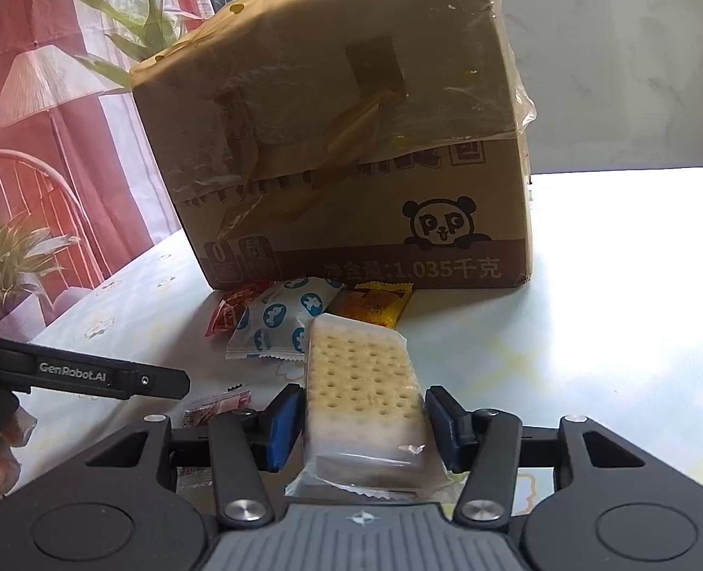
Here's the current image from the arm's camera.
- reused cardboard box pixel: 344,145
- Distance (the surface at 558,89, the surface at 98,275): 59.8 inches.
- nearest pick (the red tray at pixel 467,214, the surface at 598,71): Can't see any red tray.
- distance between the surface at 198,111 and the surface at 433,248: 7.9 inches.
